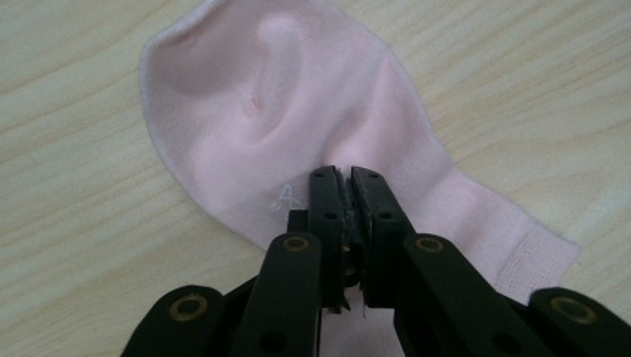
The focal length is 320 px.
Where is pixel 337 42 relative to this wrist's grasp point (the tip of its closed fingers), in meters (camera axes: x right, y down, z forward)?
(-0.002, -0.057, 0.002)

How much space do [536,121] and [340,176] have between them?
2.96 inches

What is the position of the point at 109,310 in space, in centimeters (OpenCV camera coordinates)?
(-7.2, 4.6, 11.2)

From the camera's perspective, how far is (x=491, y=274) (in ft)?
0.357

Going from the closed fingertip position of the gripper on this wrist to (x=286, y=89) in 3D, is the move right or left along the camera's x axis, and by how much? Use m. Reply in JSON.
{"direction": "left", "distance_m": 0.020}

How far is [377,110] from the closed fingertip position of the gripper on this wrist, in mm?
34

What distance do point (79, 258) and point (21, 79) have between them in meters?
0.070

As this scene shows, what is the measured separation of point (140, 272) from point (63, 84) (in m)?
0.075

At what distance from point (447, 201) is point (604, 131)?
2.39 inches

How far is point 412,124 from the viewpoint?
0.113m

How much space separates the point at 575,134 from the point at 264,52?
0.113 metres

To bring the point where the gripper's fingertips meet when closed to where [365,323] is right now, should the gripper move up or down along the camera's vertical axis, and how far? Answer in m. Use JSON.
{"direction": "down", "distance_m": 0.034}

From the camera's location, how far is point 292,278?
0.061 m

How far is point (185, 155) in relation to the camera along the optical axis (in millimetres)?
114

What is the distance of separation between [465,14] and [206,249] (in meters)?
0.125

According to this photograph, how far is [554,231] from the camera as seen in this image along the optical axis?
11.0 cm

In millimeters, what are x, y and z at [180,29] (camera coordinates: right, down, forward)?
(-47, -53, 113)

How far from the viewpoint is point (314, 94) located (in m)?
0.115

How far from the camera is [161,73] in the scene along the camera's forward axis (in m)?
0.114

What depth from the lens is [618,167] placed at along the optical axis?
0.363 feet

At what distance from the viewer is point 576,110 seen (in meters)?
0.112

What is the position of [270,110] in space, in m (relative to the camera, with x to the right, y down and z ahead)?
(-0.016, -0.024, 0.114)
